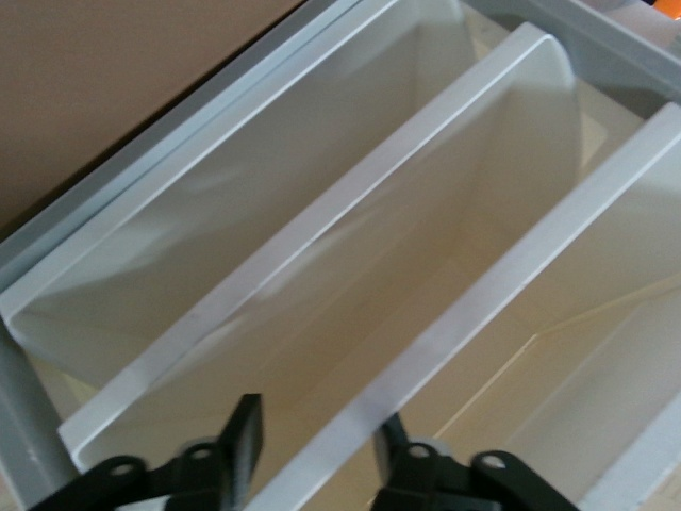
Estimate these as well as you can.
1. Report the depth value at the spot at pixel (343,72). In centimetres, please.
20.0 cm
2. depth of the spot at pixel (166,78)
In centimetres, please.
17.6 cm
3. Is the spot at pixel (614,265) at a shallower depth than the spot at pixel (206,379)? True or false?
false
